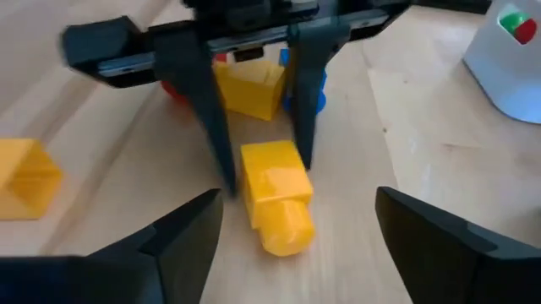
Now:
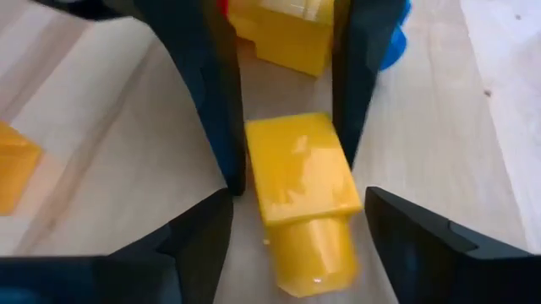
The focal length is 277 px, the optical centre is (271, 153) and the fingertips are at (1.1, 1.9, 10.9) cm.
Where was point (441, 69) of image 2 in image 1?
[354, 115]
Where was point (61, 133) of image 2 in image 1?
[78, 161]
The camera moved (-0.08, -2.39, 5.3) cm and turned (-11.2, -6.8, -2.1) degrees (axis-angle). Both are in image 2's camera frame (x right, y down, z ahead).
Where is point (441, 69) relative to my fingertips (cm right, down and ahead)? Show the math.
Match in image 1: (354, 115)
Lens distortion: small
Without the rotation = (354, 115) rotated by (11.2, 6.8, 2.1) degrees = (399, 58)
Disparity in x = 399 − 441 = -42 px
Pixels from centre = 399 − 271 = 128 px
Depth = (focal length × move right − pixels from centre × move ahead) ÷ disparity = (277 × (-0.08) − 128 × 5.3) ÷ (-42) = (-22.16 − 678.4) ÷ (-42) = -700.56 ÷ (-42) = 16.7 cm
Right of the camera ≈ 10.4 cm
Down from the camera ≈ -5.1 cm
From the fingertips = (right, down, depth) − fingertips = (10.4, -5.1, 16.7) − (1.1, 1.9, 10.9) = (9.3, -7.0, 5.8) cm
Between the fingers? no
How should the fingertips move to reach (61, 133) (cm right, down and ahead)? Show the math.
Match in image 1: (78, 161)
Lens distortion: small
Without the rotation = (78, 161) rotated by (11.2, 6.8, 2.1) degrees = (122, 102)
Disparity in x = 122 − 61 = 61 px
Pixels from centre = 122 − 271 = -149 px
Depth = (focal length × move right − pixels from centre × move ahead) ÷ disparity = (277 × (-0.08) − (-149) × 5.3) ÷ 61 = (-22.16 − (-789.7)) ÷ 61 = 767.54 ÷ 61 = 12.6 cm
Right of the camera = (x − centre x) × depth ÷ focal length = (61 − 271) × 12.6 ÷ 277 = -9.6 cm
Down from the camera = (y − centre y) × depth ÷ focal length = (133 − 153) × 12.6 ÷ 277 = -0.9 cm
From the fingertips = (right, down, depth) − fingertips = (-9.6, -0.9, 12.6) − (1.1, 1.9, 10.9) = (-10.7, -2.8, 1.7) cm
Between the fingers? no
